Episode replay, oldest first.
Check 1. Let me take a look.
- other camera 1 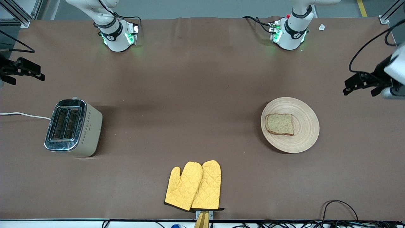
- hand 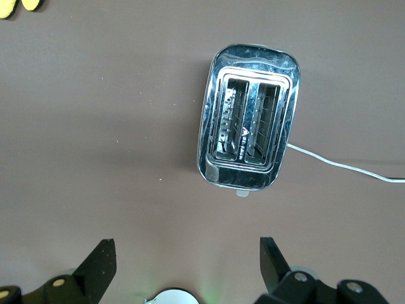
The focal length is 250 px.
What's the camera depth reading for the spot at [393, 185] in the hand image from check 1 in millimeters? ~618 mm
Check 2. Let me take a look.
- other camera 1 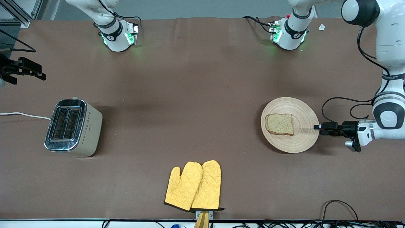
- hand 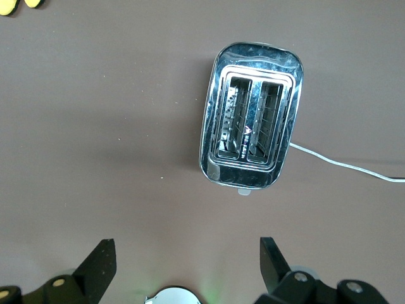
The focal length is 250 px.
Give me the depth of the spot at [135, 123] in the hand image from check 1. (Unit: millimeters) ~604 mm
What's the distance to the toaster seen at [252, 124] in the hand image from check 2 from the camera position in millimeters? ~420 mm
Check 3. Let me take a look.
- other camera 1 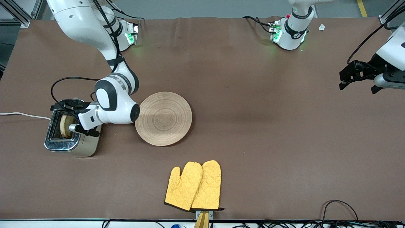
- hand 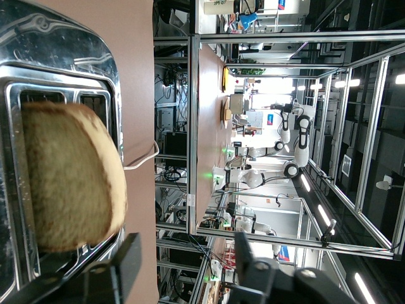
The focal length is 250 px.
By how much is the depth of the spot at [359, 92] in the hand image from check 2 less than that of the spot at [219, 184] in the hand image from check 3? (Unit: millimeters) 1604 mm
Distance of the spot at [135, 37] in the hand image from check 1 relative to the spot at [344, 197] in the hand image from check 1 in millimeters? ~648 mm
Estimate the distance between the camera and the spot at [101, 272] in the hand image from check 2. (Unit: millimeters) ~129 mm
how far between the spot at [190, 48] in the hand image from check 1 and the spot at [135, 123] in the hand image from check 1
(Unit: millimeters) ~218 mm
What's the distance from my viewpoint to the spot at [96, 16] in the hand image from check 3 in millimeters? ~468 mm
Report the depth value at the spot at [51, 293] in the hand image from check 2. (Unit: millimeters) ~97 mm
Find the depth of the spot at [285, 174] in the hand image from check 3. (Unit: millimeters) ~1995 mm
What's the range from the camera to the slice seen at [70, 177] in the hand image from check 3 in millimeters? ~154 mm
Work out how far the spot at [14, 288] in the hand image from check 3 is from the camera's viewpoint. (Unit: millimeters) ~147 mm
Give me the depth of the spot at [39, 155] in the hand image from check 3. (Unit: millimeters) ~150 mm
